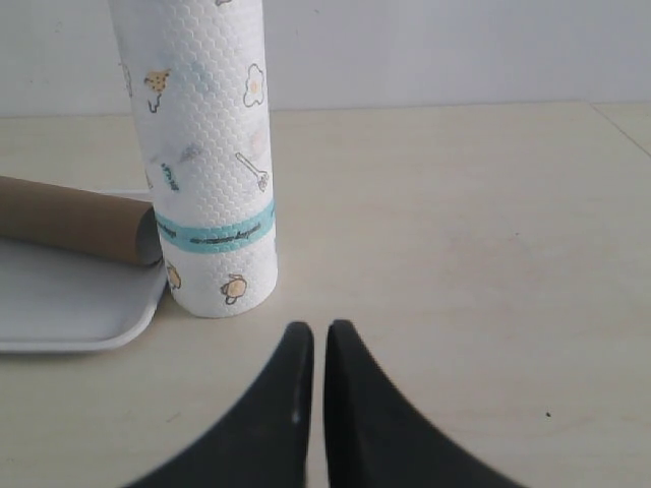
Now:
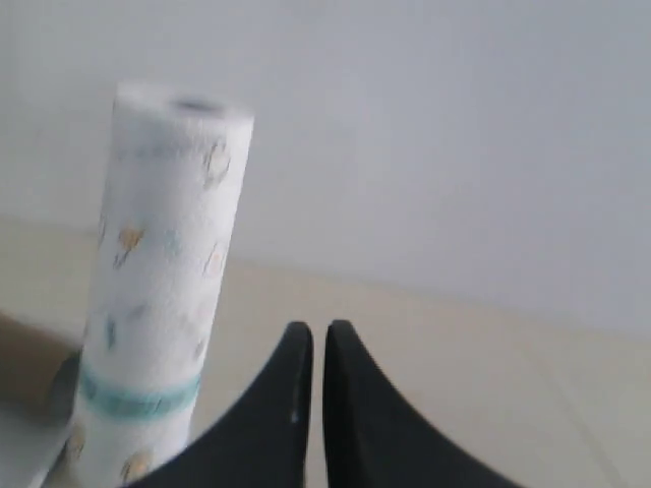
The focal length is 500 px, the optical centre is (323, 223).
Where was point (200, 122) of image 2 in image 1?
out of view
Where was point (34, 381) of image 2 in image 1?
[122, 238]
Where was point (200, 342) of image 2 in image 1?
[263, 172]
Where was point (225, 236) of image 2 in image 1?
[255, 58]
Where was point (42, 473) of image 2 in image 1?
[152, 310]
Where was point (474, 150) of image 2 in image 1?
out of view
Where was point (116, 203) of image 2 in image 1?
[133, 43]
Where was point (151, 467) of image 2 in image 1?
[244, 291]
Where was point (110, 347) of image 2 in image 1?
[175, 192]
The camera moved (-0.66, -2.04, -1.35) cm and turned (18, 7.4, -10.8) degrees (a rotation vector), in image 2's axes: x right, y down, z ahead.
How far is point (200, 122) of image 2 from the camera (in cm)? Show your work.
Same point in image 1: out of view, so can't triangulate
Depth by eye ≈ 27.7 cm
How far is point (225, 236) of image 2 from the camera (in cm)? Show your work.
Same point in image 1: (255, 58)
Lens distortion: small
Corrected for the turn = (255, 58) rotated by (-18, -7.4, 10.8) degrees = (210, 203)
Shift in y = 203 − 236 = -33 px
Pixels from centre = 203 − 223 = -20 px
Depth = (focal length × move down − pixels from centre × move ahead) / shift = (500 × (-2.04) − (-20) × (-1.35)) / (-33) = (-1020 − 27) / (-33) = -1047 / (-33) = 31.7 cm
